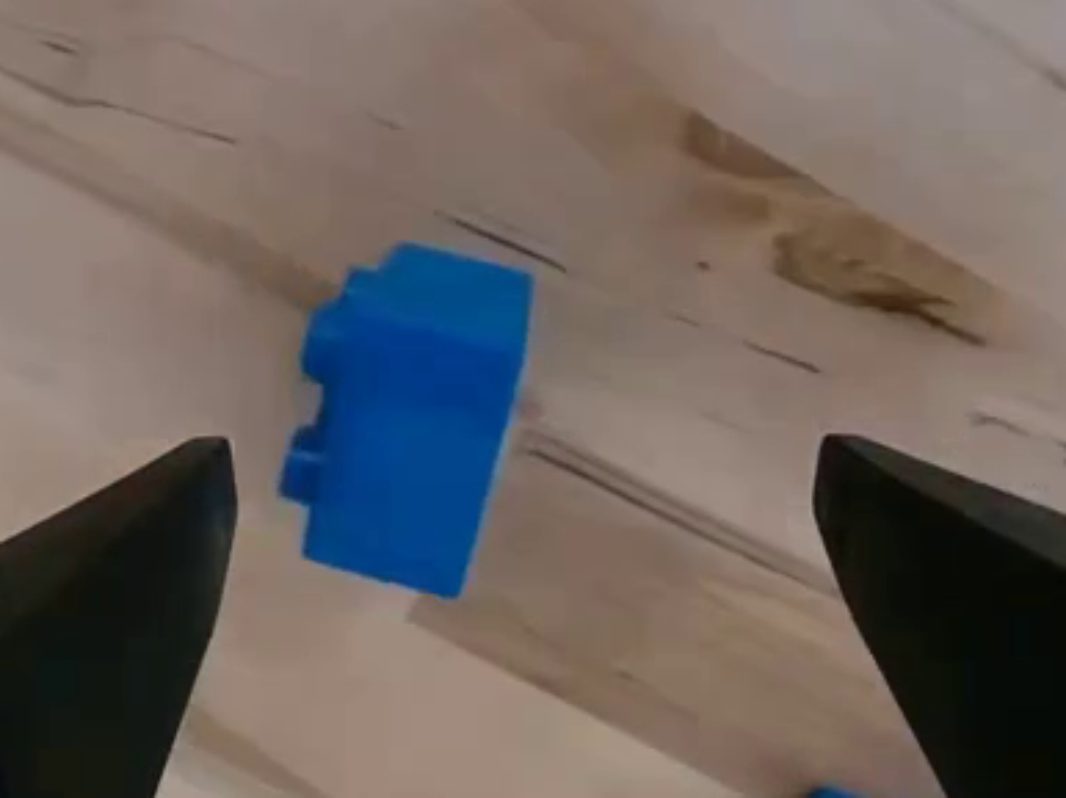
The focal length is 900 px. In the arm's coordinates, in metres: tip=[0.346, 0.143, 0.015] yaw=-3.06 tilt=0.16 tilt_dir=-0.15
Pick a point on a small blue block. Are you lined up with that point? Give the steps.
Small blue block: at (412, 412)
Going straight down, the gripper lands at: (548, 397)
Offset right in the image: about -0.014 m
Offset up in the image: about 0.009 m
Image right, in the arm's axes = (cos(yaw), sin(yaw)) = (cos(-3.06), sin(-3.06)) = (-0.997, -0.082)
Image up, in the arm's axes = (-sin(yaw), cos(yaw)) = (0.082, -0.997)
Move = offset right * image right + offset up * image up = -0.014 * (-0.997, -0.082) + 0.009 * (0.082, -0.997) = (0.015, -0.008) m
Target = tip + move = (0.346, 0.143) + (0.015, -0.008) = (0.361, 0.135) m
Distance to move = sqrt(0.015^2 + (-0.008)^2) = 0.017 m
Lined up (within 0.02 m)? 0.017 < 0.02, so yes
